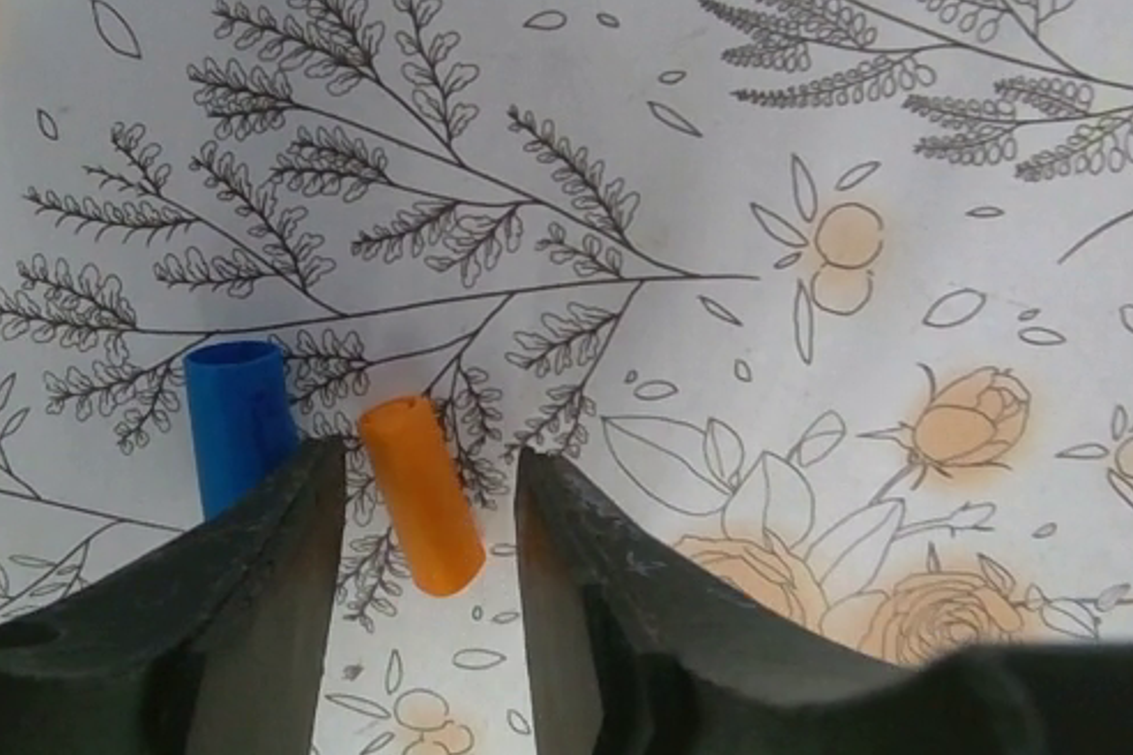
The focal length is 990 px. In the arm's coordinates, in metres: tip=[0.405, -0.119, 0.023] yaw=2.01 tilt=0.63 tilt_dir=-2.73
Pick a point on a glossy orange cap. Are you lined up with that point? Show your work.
Glossy orange cap: at (399, 431)
Going straight down, the gripper lands at: (420, 464)
Error right in the image ~ -0.003 m
Error up in the image ~ 0.005 m
Image right, in the arm's axes = (cos(yaw), sin(yaw)) = (cos(2.01), sin(2.01)) = (-0.425, 0.905)
Image up, in the arm's axes = (-sin(yaw), cos(yaw)) = (-0.905, -0.425)
Move = error right * image right + error up * image up = -0.003 * (-0.425, 0.905) + 0.005 * (-0.905, -0.425) = (-0.003, -0.005) m
Target = tip + move = (0.405, -0.119) + (-0.003, -0.005) = (0.402, -0.124) m
Distance to move = sqrt((-0.003)**2 + (-0.005)**2) = 0.006 m
Lined up (within 0.02 m)? 0.006 < 0.02, so yes
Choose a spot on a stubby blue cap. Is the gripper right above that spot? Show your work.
Stubby blue cap: at (238, 397)
Going straight down, the gripper lands at: (420, 464)
Error right in the image ~ -0.027 m
Error up in the image ~ 0.013 m
Image right, in the arm's axes = (cos(yaw), sin(yaw)) = (cos(2.01), sin(2.01)) = (-0.425, 0.905)
Image up, in the arm's axes = (-sin(yaw), cos(yaw)) = (-0.905, -0.425)
Move = error right * image right + error up * image up = -0.027 * (-0.425, 0.905) + 0.013 * (-0.905, -0.425) = (0.000, -0.030) m
Target = tip + move = (0.405, -0.119) + (0.000, -0.030) = (0.405, -0.149) m
Distance to move = sqrt(0.000**2 + (-0.030)**2) = 0.030 m
Lined up (within 0.02 m)? 0.030 >= 0.02, so no
